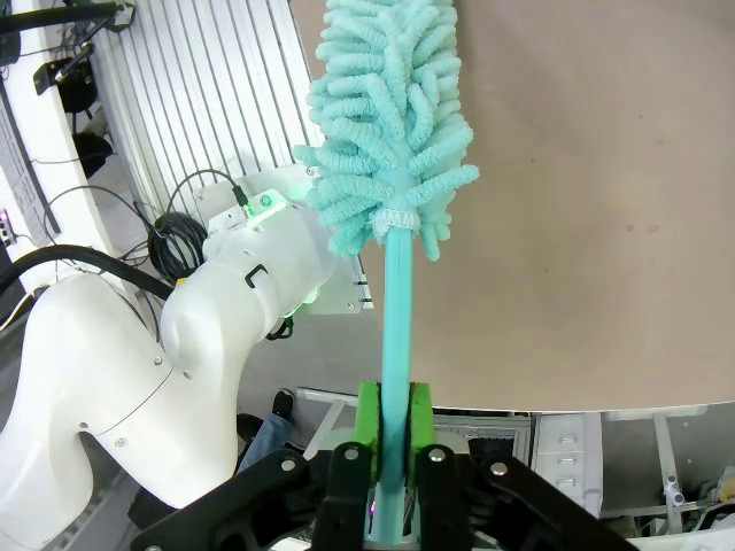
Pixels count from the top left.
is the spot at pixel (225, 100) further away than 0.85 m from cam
no
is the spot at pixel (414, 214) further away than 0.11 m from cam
yes
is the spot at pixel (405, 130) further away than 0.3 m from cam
no
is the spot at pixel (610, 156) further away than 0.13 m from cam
yes
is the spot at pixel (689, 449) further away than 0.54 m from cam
yes
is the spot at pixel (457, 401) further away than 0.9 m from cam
no
